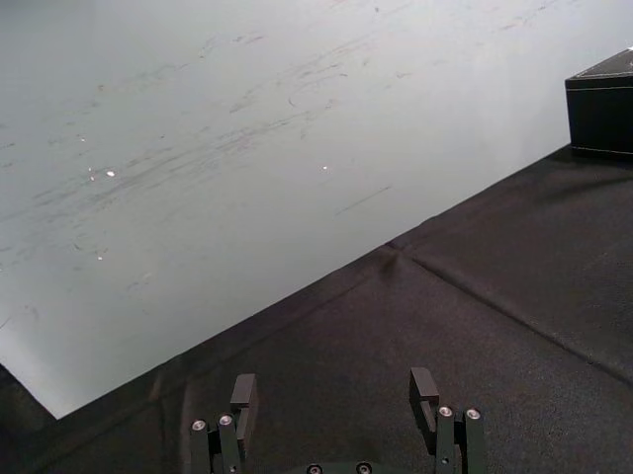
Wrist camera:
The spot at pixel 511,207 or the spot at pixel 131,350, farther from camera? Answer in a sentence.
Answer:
Comparing the spot at pixel 511,207 with the spot at pixel 131,350, the object at greater depth is the spot at pixel 131,350.
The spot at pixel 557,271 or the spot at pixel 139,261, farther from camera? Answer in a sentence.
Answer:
Comparing the spot at pixel 557,271 with the spot at pixel 139,261, the object at greater depth is the spot at pixel 139,261.
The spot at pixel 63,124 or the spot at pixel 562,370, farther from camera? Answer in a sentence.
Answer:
Comparing the spot at pixel 63,124 with the spot at pixel 562,370, the object at greater depth is the spot at pixel 63,124.
